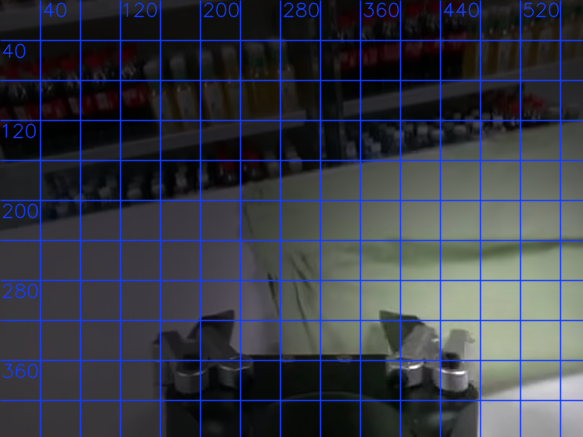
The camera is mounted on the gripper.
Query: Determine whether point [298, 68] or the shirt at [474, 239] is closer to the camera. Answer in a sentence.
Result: Of point [298, 68] and the shirt at [474, 239], the lower depth value goes to the shirt at [474, 239].
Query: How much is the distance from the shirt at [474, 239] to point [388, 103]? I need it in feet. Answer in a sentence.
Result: A string stretched from the shirt at [474, 239] to point [388, 103] would measure 3 feet.
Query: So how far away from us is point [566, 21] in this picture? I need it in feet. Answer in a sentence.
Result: From the look of it, point [566, 21] is 4 feet from the camera.
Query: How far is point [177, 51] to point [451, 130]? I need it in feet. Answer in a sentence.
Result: The estimated distance from point [451, 130] to point [177, 51] is 3 feet.
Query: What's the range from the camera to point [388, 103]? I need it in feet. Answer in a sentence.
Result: The camera sees point [388, 103] at a depth of 4 feet.
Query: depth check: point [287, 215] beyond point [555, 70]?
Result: Nope.
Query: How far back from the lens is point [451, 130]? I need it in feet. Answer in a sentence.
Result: Relative to the camera, point [451, 130] sits at a depth of 4 feet.
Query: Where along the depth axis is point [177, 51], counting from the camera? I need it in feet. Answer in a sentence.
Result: The distance between the lens and point [177, 51] is 4 feet.
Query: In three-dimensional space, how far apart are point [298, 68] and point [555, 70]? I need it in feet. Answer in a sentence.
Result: As the crow flies, point [298, 68] to point [555, 70] is 3 feet.
